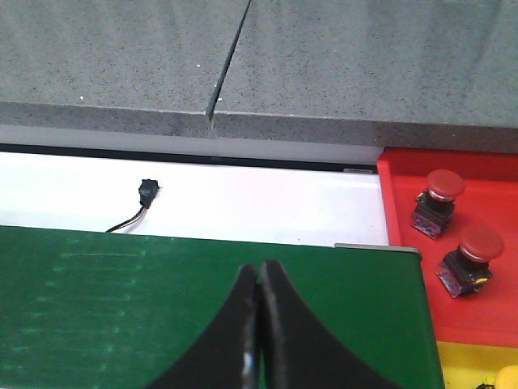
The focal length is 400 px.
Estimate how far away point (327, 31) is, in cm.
63.3
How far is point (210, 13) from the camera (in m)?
0.694
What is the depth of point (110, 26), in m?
0.668
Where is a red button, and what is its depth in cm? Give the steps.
Location: (481, 242)
Edge pixels: (481, 224), (481, 262)
Size in pixels = 262 − 224 = 38 px
Actual size ≈ 3.6 cm
Distance from the camera = focal length × actual size / size in pixels = 400 × 3.6 / 38 = 37.9 cm
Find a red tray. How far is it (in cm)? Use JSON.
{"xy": [482, 318], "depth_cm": 38.7}
